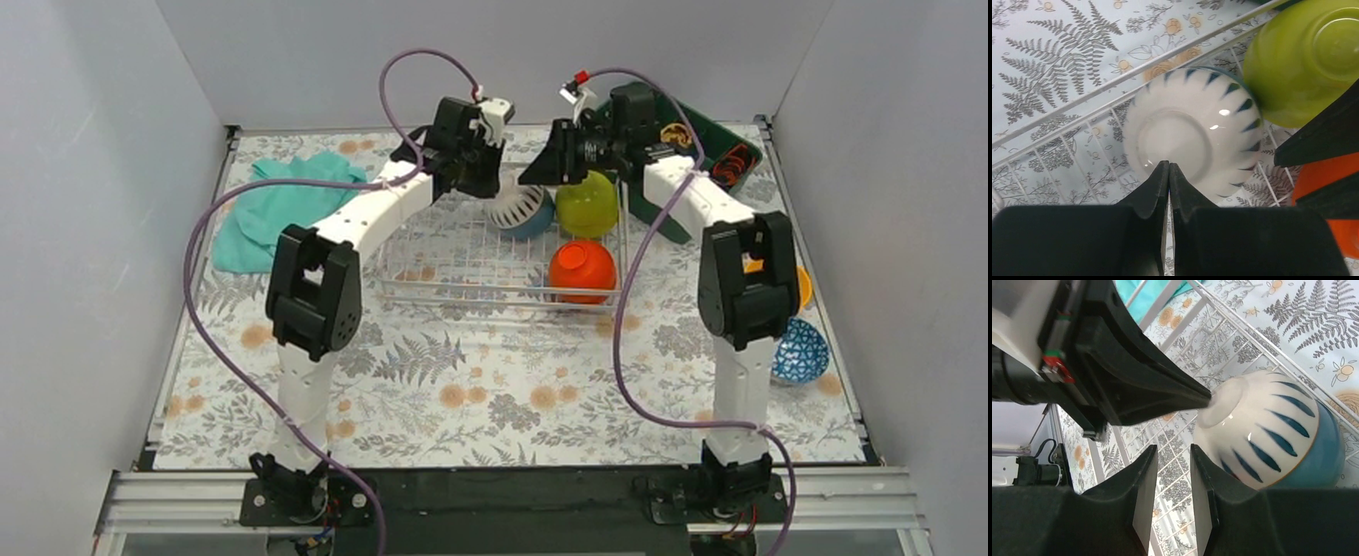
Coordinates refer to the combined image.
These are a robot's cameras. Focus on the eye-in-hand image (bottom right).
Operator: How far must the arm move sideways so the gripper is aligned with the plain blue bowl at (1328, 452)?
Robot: Right: 114 mm.
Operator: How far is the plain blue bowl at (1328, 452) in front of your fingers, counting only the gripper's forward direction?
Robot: About 6 mm.
